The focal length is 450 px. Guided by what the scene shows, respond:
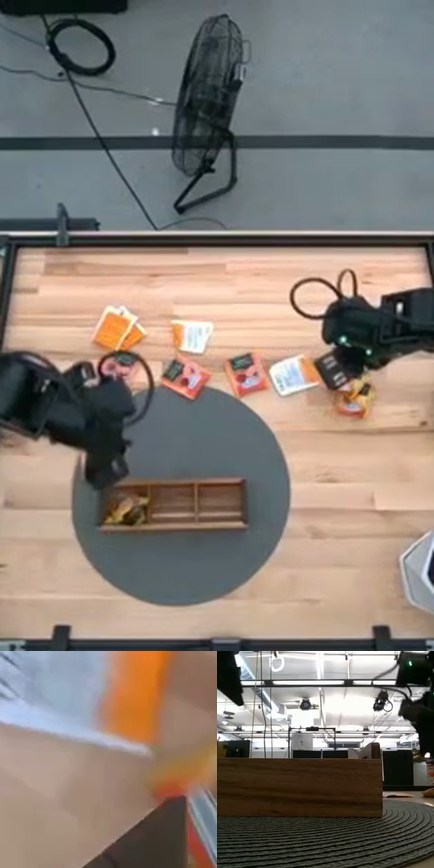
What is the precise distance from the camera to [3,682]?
20.6 cm

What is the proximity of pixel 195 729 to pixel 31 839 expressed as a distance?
9.0cm

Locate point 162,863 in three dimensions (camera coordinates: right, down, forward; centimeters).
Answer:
(0.9, 1.6, 7.1)

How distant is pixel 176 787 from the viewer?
0.19 meters

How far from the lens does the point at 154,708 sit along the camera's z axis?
0.19m

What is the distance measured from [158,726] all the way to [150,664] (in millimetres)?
27

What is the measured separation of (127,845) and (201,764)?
0.378ft

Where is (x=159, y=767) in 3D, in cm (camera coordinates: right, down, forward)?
(2.3, 0.4, 19.6)

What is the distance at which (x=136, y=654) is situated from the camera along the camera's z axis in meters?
0.19

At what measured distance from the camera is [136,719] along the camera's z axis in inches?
7.56

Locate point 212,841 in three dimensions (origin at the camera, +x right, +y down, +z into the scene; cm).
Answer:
(4.3, 3.4, 18.2)

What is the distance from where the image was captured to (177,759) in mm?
193

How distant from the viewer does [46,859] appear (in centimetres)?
21.4

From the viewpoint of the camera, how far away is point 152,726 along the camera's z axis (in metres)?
0.19

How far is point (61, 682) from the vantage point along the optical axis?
19.9cm

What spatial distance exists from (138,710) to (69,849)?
70 mm
